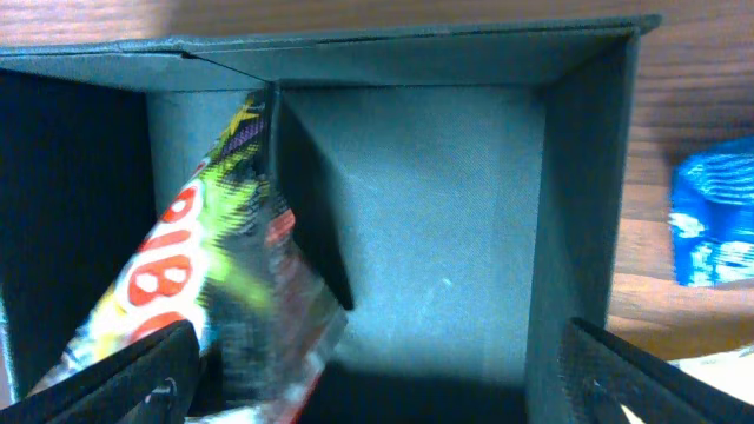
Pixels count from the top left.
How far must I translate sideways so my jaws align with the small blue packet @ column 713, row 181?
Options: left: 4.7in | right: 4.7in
right: 4.7in
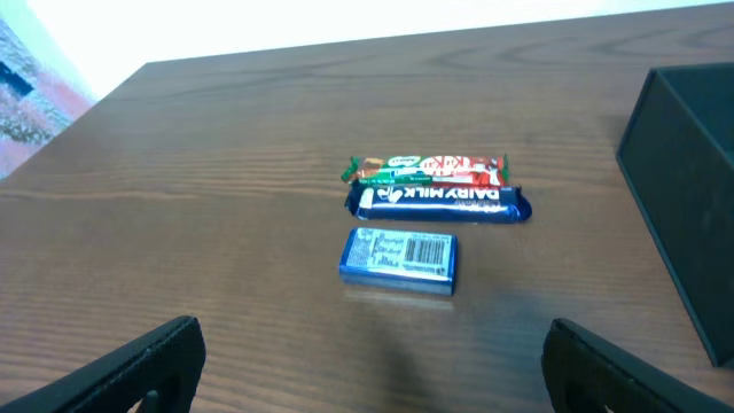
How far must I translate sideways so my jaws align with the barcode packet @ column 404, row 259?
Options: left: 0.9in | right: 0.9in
right: 0.9in
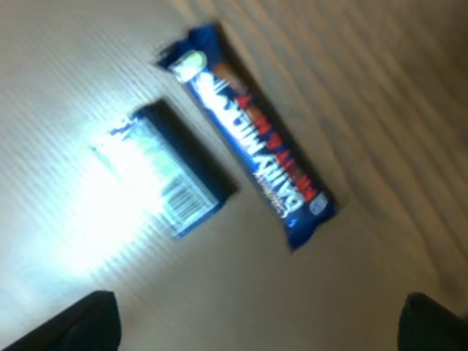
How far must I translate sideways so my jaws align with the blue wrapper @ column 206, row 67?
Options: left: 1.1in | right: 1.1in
left: 1.1in
